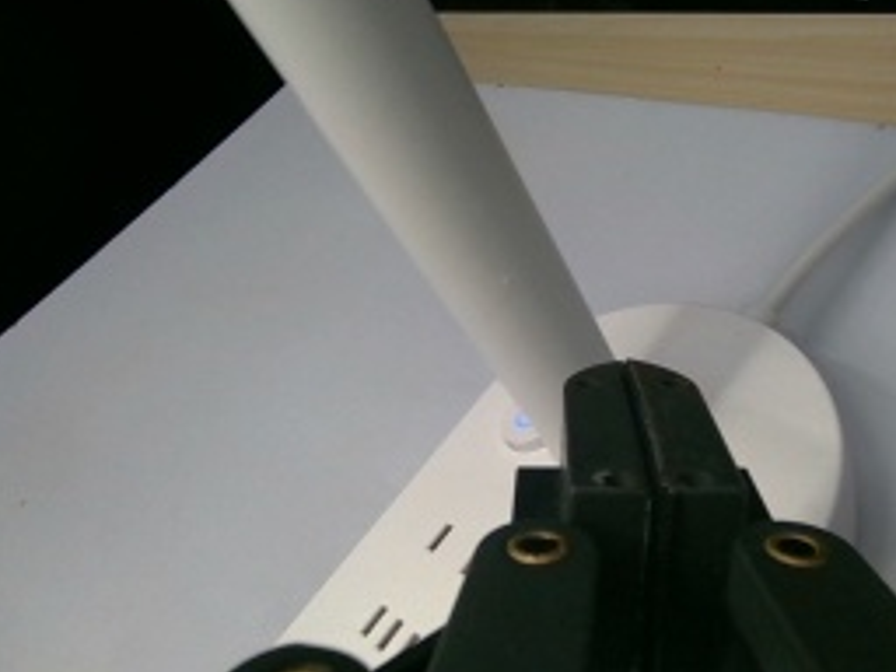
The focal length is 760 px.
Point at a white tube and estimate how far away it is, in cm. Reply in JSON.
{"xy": [330, 8], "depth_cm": 9.3}
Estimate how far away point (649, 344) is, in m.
0.20
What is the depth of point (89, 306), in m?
0.42
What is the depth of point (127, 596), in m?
0.27
